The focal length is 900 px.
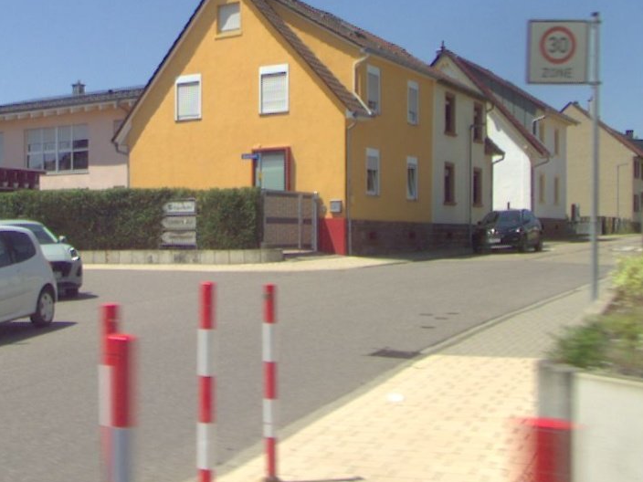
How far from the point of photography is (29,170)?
3365 centimetres

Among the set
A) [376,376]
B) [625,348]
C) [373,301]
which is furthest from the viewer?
[373,301]

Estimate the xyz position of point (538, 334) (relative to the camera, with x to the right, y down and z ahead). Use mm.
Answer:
(2501, 1077, 11473)

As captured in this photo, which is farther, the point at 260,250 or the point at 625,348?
the point at 260,250

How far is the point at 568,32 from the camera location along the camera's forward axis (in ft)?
30.1

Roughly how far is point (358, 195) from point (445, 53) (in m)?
24.2

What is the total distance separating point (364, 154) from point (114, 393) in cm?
2415

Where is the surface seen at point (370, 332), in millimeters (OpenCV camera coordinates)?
(583, 1138, 11968)

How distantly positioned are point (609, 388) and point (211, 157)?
1134 inches

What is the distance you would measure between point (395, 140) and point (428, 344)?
910 inches

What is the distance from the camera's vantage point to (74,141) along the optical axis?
3864cm

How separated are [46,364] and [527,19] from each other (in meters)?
5.75

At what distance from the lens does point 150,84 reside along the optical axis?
3290 centimetres

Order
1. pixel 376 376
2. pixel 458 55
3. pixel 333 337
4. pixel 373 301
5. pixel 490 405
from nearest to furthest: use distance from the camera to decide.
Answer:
pixel 490 405
pixel 376 376
pixel 333 337
pixel 373 301
pixel 458 55

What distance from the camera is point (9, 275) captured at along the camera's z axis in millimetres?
11347

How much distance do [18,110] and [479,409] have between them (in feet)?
117

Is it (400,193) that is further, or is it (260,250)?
(400,193)

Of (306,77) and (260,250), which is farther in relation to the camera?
(306,77)

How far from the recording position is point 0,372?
8.48 metres

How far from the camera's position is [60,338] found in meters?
11.2

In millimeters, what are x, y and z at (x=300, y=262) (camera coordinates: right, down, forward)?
(-660, 587, 26153)

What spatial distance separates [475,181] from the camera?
142 ft

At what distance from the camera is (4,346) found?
34.3 ft
